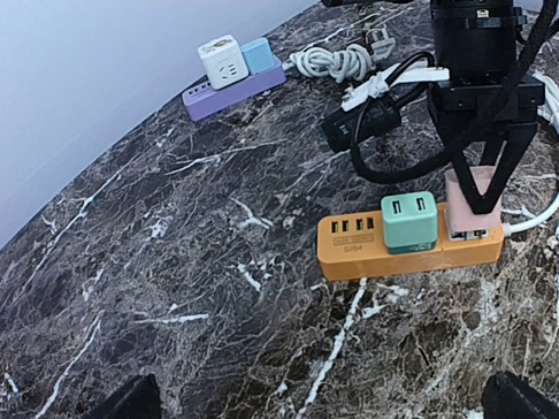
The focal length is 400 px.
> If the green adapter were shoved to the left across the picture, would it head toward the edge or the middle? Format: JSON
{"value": "the middle"}
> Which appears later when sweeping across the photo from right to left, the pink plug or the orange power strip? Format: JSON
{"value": "the orange power strip"}
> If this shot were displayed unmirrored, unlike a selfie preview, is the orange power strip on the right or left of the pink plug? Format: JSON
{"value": "left"}
